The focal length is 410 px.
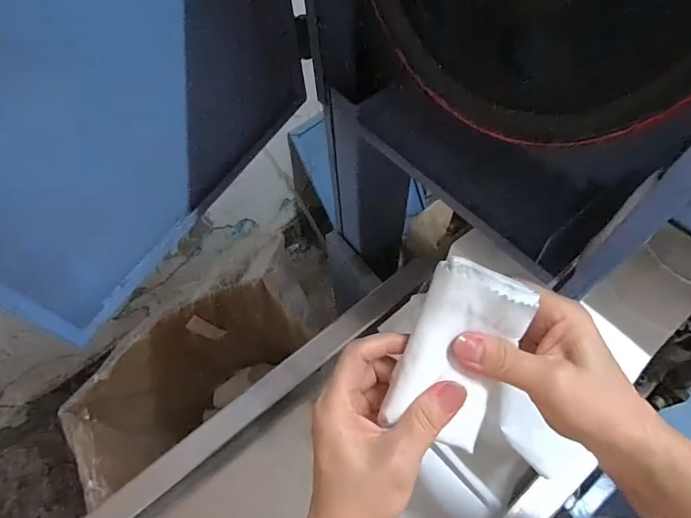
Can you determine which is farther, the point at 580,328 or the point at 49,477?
the point at 49,477

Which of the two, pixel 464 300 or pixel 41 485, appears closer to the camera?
pixel 464 300

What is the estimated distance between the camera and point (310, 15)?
45.4 centimetres

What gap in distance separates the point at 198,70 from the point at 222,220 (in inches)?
40.62

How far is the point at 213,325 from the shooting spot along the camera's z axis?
0.857 meters

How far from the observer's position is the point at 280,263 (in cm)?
83.3

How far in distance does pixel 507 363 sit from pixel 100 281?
0.374 m

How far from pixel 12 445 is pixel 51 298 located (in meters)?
1.485

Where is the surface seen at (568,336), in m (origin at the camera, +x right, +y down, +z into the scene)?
(0.138, 0.048, 0.256)

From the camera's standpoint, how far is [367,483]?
242 millimetres

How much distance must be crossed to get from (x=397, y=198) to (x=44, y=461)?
156.7 cm

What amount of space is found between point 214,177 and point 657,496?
1.549 ft

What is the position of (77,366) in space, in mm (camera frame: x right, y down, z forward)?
(-888, 355, 1371)

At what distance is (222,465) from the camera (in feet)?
1.647

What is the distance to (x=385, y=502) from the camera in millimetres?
238

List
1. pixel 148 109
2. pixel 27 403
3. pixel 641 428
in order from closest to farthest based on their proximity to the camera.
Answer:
pixel 641 428 → pixel 148 109 → pixel 27 403

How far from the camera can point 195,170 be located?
0.453 m

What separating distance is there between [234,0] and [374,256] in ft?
1.617

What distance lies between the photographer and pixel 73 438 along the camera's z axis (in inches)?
26.65

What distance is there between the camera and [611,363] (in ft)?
0.840

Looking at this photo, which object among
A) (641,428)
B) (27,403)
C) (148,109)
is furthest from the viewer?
(27,403)

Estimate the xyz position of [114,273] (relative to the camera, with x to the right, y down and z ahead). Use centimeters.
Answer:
(-23.2, 1.5, 41.6)

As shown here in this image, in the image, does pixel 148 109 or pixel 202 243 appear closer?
pixel 148 109
